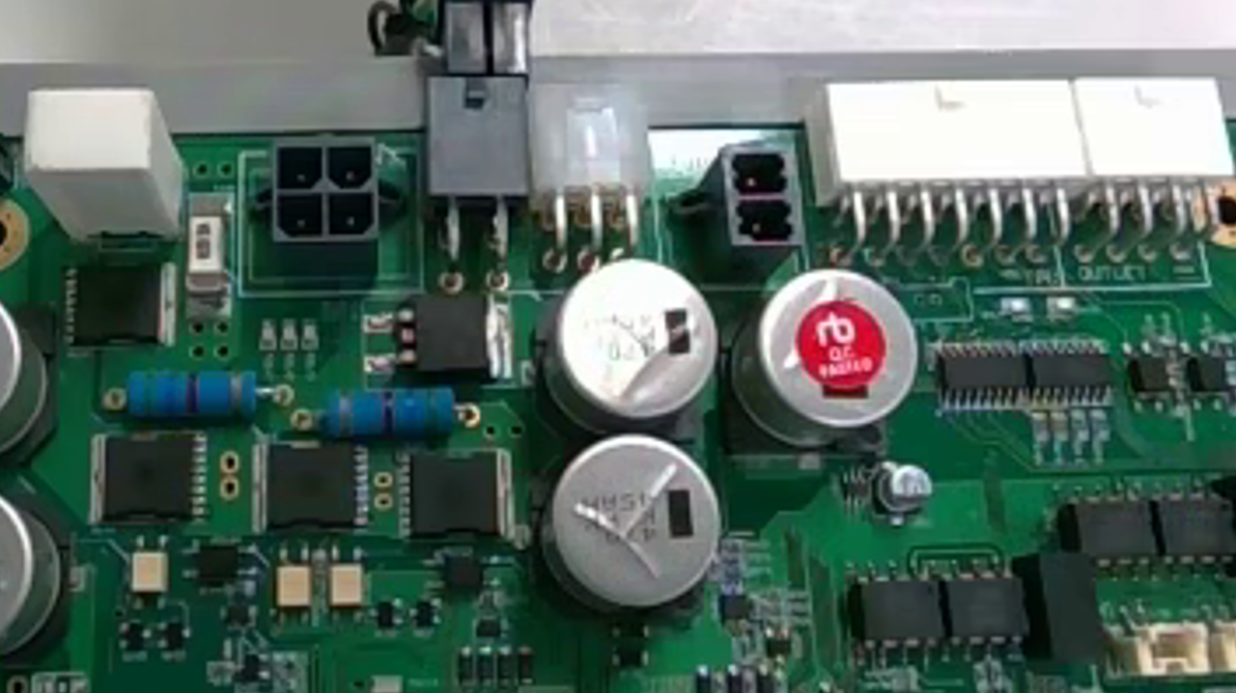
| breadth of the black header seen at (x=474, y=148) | 1.3 cm |
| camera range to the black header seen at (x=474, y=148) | 17.6 cm |
